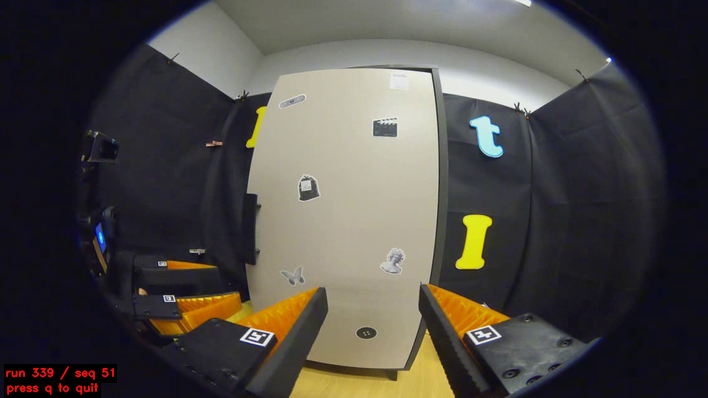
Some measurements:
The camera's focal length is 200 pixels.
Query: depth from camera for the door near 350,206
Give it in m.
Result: 0.345
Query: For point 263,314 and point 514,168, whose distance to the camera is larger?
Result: point 514,168
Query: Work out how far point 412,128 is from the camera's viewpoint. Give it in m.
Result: 0.336
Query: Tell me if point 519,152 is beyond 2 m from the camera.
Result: no
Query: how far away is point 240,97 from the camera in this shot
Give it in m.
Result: 1.150
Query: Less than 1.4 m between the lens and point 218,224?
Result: yes
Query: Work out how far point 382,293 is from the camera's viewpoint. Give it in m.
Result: 0.320
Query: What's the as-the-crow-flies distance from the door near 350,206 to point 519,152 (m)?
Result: 1.092
